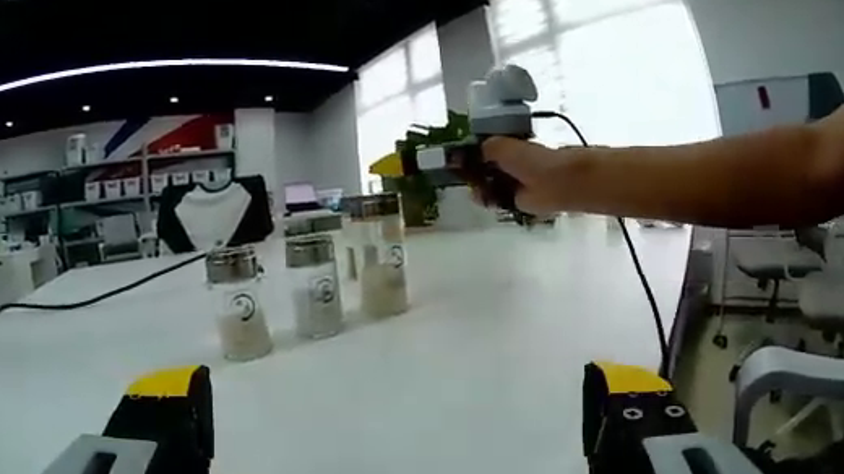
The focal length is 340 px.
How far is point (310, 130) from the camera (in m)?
5.577
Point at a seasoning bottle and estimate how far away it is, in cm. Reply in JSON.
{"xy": [232, 270], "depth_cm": 23.6}
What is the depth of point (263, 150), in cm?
499.8
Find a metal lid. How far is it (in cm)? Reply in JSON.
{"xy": [304, 250], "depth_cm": 28.2}
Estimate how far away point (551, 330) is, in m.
0.250
